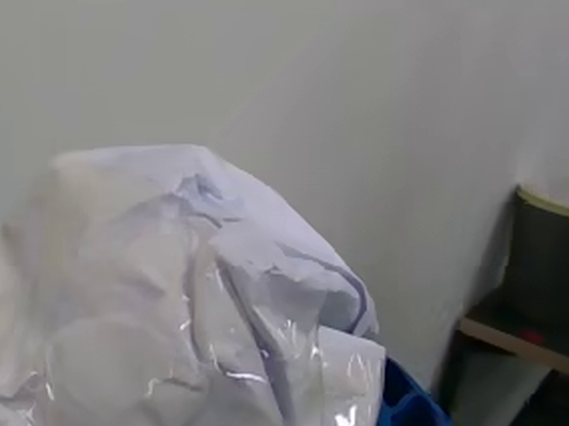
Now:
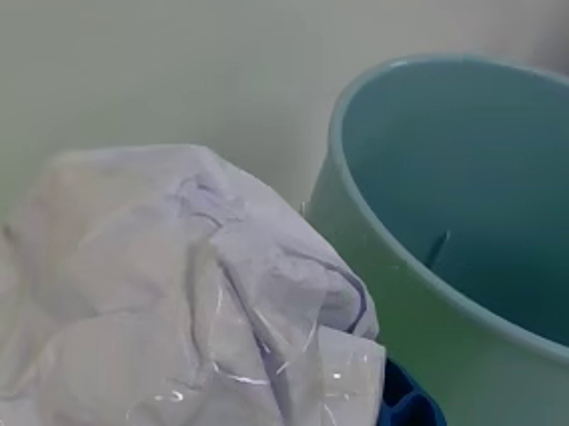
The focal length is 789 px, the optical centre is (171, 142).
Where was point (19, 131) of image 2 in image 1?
out of view
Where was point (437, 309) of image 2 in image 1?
out of view
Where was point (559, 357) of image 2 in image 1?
out of view
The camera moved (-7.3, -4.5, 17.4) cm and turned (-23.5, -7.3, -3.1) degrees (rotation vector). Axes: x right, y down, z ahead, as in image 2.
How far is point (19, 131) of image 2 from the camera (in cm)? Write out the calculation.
Match in image 1: out of view, so can't triangulate
Estimated depth ~ 33.8 cm
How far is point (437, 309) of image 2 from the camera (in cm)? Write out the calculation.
Match in image 1: out of view, so can't triangulate
Estimated depth ~ 24.3 cm
